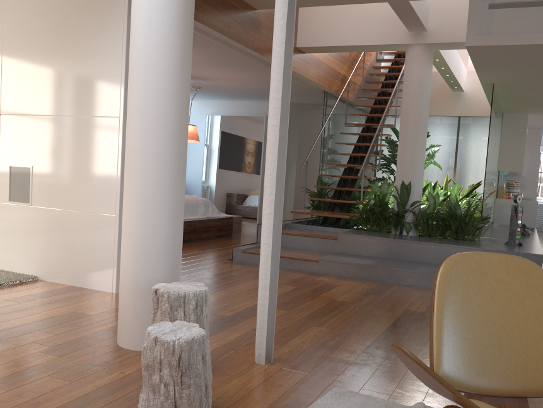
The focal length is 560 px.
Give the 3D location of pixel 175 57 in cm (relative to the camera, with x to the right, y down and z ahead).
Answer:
(-49, -75, 293)

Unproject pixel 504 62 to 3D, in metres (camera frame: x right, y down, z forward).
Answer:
(2.39, -1.45, 5.71)

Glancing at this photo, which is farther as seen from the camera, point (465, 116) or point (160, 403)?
point (465, 116)

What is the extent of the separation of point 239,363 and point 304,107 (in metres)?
8.90

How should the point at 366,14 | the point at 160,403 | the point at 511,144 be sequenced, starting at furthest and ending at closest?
the point at 511,144, the point at 366,14, the point at 160,403

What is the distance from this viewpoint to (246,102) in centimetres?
1097

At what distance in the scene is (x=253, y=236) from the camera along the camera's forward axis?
8.65m

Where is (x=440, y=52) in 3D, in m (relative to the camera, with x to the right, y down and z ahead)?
(2.22, -1.99, 7.32)

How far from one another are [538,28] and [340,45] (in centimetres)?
240

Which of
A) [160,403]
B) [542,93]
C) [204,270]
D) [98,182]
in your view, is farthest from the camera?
[542,93]

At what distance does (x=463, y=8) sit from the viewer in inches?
244

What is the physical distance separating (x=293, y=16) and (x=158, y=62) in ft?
2.38

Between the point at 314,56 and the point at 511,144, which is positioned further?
the point at 511,144

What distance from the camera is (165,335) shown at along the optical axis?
217 cm

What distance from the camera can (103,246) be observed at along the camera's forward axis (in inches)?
170

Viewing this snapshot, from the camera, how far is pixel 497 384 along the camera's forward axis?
185 cm

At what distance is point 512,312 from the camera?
1.97 m

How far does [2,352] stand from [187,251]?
3873 millimetres

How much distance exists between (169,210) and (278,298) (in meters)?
1.72

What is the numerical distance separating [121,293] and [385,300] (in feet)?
7.72

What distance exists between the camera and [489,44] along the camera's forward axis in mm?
5054

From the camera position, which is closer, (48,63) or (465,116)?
(48,63)

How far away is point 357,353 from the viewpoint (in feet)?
10.3
